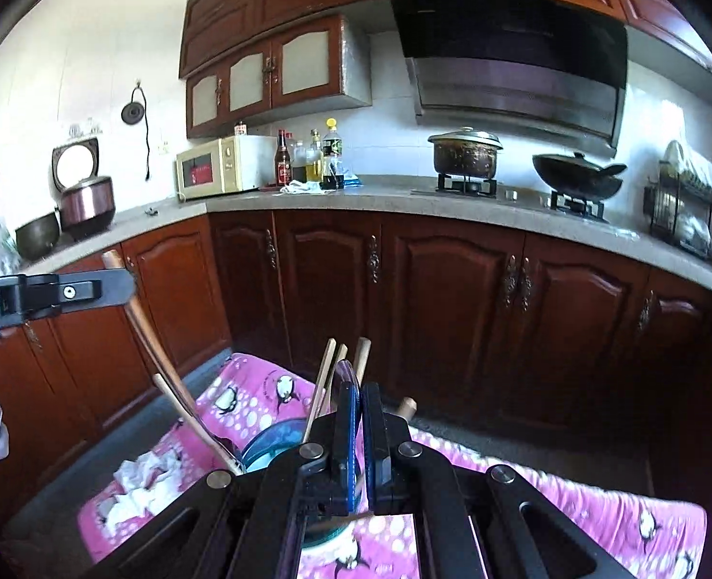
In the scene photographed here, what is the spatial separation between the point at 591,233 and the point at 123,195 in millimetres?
1923

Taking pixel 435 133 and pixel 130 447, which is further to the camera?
pixel 435 133

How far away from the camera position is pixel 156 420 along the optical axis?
0.97 metres

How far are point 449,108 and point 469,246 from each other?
0.72 m

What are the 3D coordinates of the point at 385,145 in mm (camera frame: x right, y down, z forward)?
(140, -680, 1277)

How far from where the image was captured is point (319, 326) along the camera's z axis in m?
1.10

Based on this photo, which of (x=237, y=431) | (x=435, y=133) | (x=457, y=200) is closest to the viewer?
(x=237, y=431)

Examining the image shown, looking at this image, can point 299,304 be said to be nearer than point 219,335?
Yes

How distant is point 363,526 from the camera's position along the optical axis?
0.26 meters

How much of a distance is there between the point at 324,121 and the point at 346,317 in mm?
1033

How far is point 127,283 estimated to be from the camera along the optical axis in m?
0.12

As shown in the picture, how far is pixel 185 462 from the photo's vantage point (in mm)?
324

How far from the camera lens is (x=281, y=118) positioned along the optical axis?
1.39 m

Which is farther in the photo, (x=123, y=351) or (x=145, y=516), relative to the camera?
(x=123, y=351)

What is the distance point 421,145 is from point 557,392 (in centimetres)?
112.5

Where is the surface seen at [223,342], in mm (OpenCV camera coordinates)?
(-665, 254, 1365)

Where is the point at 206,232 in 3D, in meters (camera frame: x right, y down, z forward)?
(-0.645, -0.258, 1.165)

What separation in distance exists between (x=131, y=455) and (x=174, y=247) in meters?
0.87

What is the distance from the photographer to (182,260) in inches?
42.30

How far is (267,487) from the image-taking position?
0.193 ft

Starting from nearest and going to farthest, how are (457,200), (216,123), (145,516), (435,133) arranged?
(145,516) → (457,200) → (435,133) → (216,123)

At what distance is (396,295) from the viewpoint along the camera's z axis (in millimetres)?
901

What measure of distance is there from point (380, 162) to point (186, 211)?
896mm
